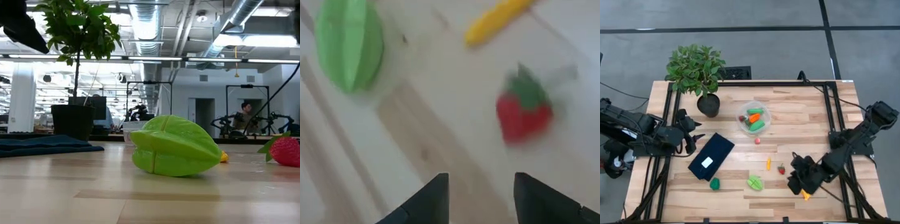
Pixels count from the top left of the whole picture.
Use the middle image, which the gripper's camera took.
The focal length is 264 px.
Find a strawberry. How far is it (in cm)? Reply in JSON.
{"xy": [523, 112], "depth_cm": 13.7}
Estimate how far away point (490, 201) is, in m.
0.168
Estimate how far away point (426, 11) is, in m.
0.203
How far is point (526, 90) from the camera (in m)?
0.137
